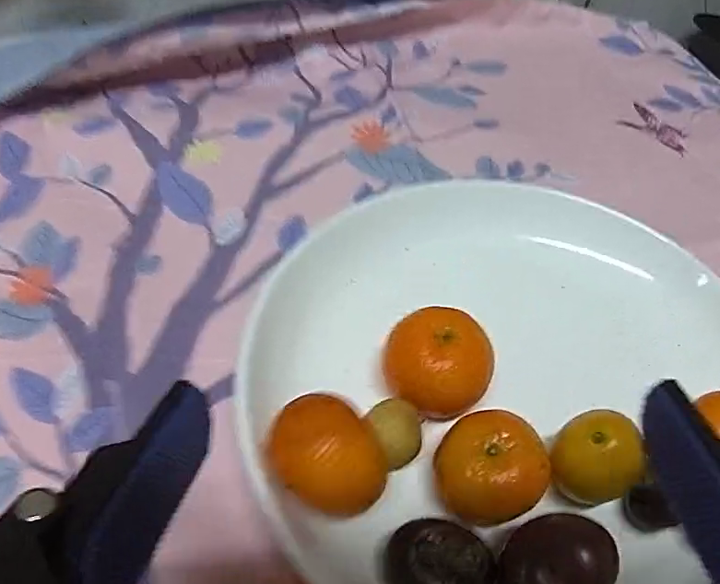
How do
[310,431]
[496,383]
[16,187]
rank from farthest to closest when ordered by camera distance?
[16,187], [496,383], [310,431]

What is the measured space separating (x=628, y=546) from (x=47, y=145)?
0.393m

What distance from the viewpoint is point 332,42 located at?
1.494 feet

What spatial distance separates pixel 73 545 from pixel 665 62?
2.157ft

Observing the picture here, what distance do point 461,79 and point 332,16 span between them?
124mm

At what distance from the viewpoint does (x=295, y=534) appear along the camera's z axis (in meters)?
0.169

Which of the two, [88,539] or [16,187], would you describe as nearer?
[88,539]

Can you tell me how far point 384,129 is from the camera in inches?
14.68

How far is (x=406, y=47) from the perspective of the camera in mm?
482

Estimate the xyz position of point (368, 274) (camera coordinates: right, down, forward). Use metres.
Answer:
(0.004, -0.008, 0.273)

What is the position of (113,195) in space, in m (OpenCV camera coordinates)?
(-0.148, -0.054, 0.314)

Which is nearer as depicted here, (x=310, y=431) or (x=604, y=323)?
(x=310, y=431)

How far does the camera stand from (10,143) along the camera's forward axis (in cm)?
32.1

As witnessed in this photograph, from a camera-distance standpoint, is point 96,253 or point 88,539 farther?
point 96,253

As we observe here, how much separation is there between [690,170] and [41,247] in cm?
46.3

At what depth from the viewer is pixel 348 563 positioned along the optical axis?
0.176 meters

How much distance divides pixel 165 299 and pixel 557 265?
8.09 inches

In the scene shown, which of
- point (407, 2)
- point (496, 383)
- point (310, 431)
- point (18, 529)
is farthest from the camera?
point (407, 2)

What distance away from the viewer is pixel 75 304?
25.9 centimetres

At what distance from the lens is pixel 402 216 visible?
0.939ft

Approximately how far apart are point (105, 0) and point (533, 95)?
78.3 cm

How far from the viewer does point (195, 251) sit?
0.961 feet

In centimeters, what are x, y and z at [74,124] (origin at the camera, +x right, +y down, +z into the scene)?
(-19.8, -10.8, 34.0)
